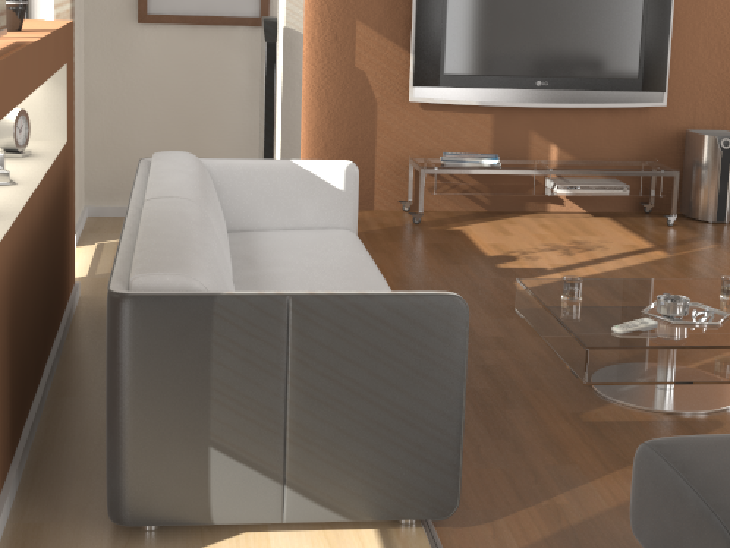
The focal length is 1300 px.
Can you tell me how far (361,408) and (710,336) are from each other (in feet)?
4.99

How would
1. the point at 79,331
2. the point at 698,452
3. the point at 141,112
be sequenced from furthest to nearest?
1. the point at 141,112
2. the point at 79,331
3. the point at 698,452

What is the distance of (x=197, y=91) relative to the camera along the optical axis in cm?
734

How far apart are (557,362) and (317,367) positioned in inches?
74.7

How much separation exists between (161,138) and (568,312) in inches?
138

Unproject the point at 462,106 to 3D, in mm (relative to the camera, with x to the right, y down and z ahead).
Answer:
(590, -1016, 7818)

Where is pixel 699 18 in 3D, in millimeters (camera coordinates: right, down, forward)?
(2055, -1568, 7884)

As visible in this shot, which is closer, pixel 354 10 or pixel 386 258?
pixel 386 258

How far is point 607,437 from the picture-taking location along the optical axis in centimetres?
423

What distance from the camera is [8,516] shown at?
350 cm

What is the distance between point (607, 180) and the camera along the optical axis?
7.82 m

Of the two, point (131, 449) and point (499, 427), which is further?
point (499, 427)

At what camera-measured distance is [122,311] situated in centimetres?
321

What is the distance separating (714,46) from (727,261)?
1.76 meters

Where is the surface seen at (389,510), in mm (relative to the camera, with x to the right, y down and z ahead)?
(63, 613, 3429)

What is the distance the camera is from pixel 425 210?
7.94m

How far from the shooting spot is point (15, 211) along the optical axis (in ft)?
12.4

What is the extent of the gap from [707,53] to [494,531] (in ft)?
17.0

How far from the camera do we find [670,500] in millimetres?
3097

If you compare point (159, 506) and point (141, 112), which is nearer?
point (159, 506)

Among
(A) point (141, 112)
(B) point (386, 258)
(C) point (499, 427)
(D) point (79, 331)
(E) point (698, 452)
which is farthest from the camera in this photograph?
(A) point (141, 112)

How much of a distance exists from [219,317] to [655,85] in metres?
5.23

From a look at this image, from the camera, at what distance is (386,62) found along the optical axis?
7.69 m
